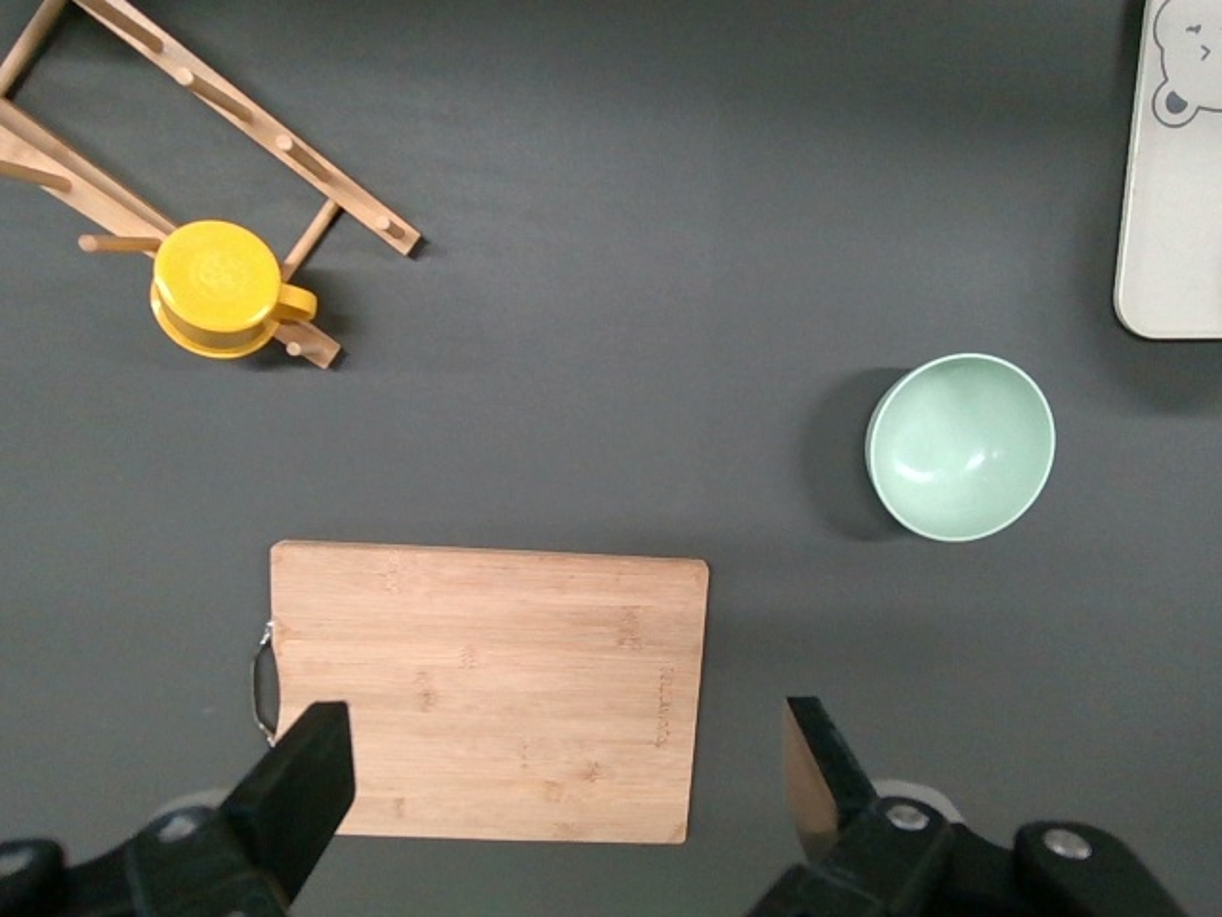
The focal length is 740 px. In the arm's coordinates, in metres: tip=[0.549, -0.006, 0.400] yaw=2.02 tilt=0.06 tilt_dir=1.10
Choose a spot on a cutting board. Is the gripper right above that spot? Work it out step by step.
Cutting board: pixel (520, 686)
Where the gripper would land: (585, 477)
Gap right in the image ≈ -0.056 m
Gap up in the image ≈ -0.163 m
Image right, in the arm's axes = (cos(yaw), sin(yaw)) = (cos(2.02), sin(2.02)) = (-0.434, 0.901)
Image up, in the arm's axes = (-sin(yaw), cos(yaw)) = (-0.901, -0.434)
Move = gap right × image right + gap up × image up = -0.056 × (-0.434, 0.901) + (-0.163) × (-0.901, -0.434) = (0.171, 0.020) m
Goal = tip + move = (0.549, -0.006) + (0.171, 0.020) = (0.720, 0.014) m
Length of the move = √(0.171² + 0.020²) = 0.172 m
Lined up (within 0.02 m)? 0.172 ≥ 0.02, so no
